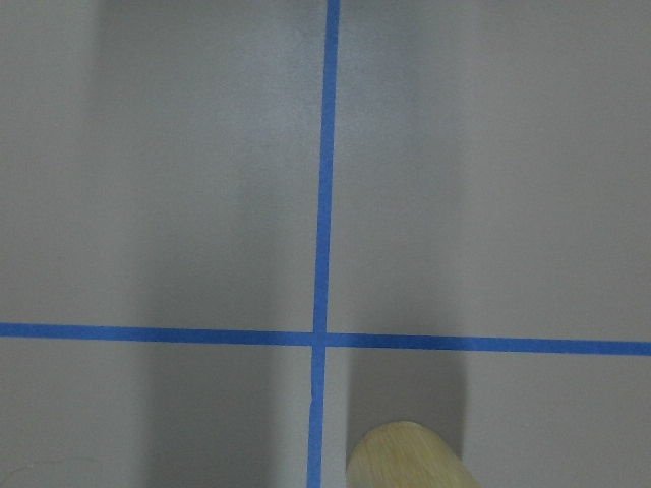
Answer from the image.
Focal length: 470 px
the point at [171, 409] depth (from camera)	34 cm
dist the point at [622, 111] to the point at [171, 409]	40 cm
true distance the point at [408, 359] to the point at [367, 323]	4 cm
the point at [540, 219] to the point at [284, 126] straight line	20 cm
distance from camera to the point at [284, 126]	36 cm
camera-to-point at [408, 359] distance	34 cm
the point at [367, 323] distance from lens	34 cm
